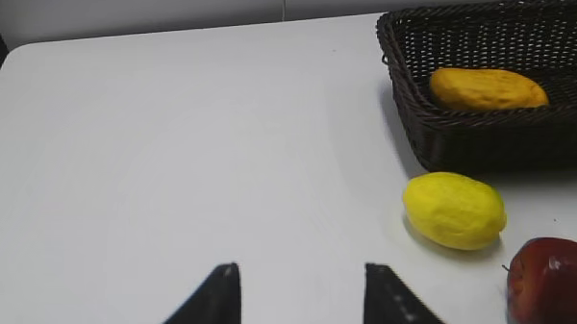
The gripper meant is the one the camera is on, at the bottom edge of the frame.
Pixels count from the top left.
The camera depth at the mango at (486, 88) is 452 millimetres.
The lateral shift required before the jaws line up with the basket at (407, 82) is 96 millimetres to the right.
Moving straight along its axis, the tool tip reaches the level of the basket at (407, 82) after 316 millimetres.
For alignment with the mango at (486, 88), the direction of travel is right.
